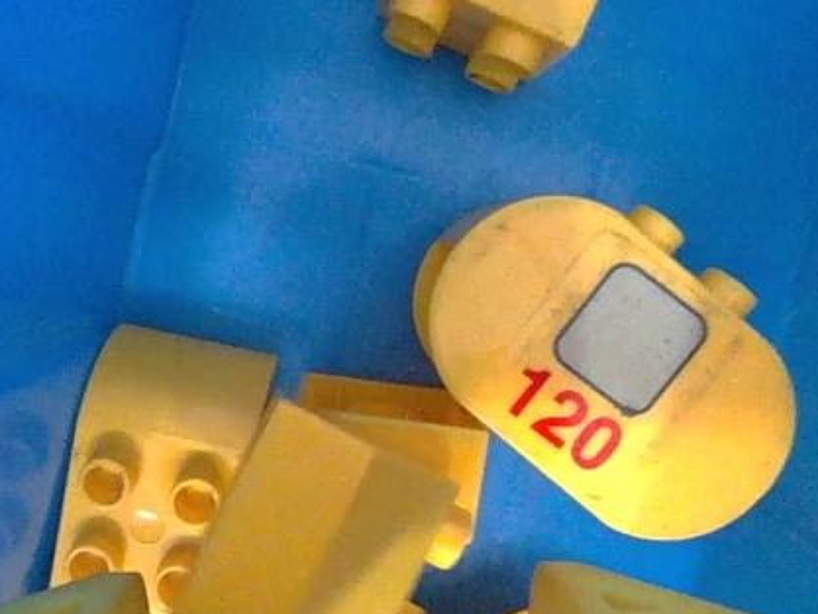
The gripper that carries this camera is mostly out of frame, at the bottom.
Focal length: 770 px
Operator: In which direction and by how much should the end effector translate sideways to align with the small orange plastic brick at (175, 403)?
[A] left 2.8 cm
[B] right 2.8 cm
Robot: A
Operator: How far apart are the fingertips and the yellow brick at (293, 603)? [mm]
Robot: 6 mm
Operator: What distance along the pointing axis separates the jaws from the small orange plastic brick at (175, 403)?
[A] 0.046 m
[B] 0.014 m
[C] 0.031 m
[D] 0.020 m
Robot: A
